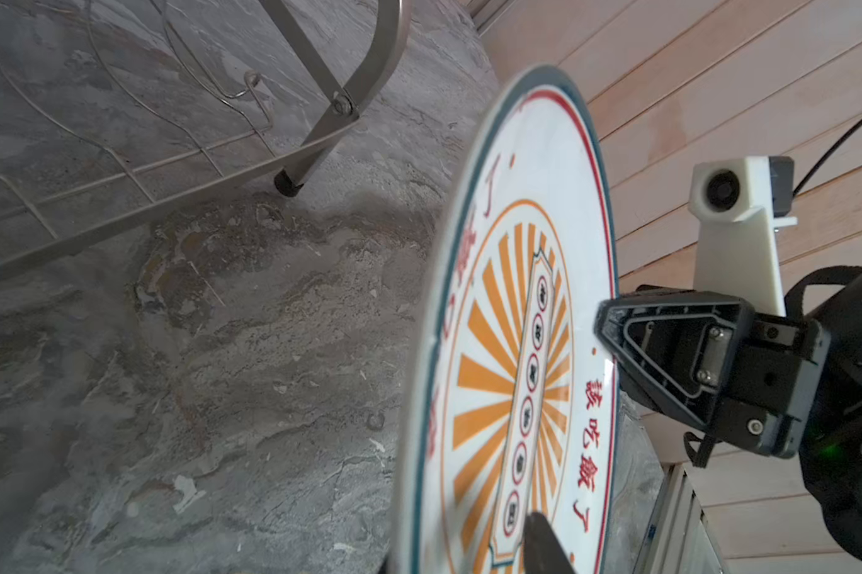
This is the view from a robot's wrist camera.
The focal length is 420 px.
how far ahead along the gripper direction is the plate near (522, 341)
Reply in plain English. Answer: 3.3cm.
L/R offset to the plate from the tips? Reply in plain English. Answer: 1.2cm to the right or so.
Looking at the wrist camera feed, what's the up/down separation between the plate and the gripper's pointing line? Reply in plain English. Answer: Roughly 2.6cm up.
